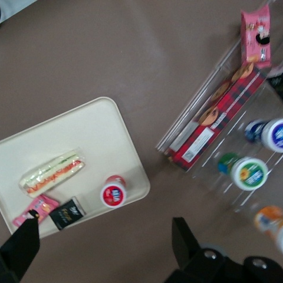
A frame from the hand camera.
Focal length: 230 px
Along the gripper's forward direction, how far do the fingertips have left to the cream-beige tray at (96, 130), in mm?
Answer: 405 millimetres
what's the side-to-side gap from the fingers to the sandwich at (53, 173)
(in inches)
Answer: 5.7 inches left
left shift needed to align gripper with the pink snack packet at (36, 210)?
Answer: yes
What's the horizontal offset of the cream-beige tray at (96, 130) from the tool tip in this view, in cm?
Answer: 5.4 centimetres left
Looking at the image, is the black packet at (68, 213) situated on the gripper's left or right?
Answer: left
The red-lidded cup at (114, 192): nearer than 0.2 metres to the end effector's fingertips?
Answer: no
